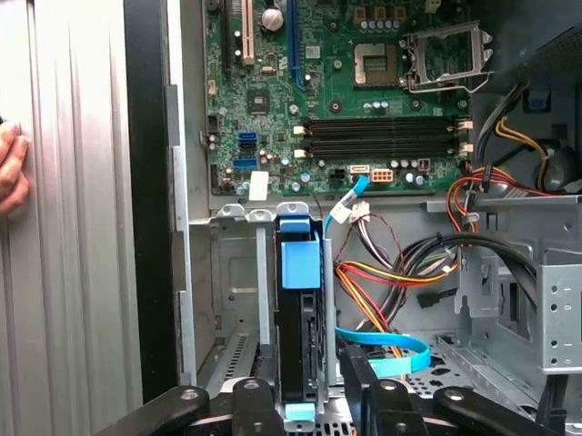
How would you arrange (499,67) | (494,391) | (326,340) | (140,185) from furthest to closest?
1. (499,67)
2. (494,391)
3. (326,340)
4. (140,185)

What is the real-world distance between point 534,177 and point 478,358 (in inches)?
7.08

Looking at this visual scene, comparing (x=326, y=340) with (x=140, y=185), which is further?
(x=326, y=340)

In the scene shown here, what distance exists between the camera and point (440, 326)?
356 mm

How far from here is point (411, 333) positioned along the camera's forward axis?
0.353 meters

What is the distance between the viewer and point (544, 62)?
27.1 cm

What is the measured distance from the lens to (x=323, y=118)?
33.2 centimetres

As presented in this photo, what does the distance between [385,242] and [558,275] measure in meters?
0.166

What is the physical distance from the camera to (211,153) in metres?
0.333

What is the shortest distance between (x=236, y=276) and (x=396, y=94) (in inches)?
9.00

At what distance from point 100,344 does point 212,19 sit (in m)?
0.335

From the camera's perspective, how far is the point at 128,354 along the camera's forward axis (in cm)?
36.2

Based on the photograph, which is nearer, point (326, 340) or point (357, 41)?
point (326, 340)

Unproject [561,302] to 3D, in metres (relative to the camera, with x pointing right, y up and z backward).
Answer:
(0.147, -0.043, -0.193)

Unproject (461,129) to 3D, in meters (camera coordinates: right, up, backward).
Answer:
(0.153, 0.084, -0.321)

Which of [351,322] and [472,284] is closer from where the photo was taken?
[472,284]

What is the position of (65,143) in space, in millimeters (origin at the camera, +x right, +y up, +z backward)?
(-223, 78, -353)

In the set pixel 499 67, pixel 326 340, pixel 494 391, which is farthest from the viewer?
pixel 499 67

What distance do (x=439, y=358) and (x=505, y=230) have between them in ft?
0.407

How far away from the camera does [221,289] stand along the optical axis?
1.157ft

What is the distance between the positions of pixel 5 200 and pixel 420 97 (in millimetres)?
401

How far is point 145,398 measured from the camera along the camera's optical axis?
0.184 metres

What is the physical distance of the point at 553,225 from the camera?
8.98 inches
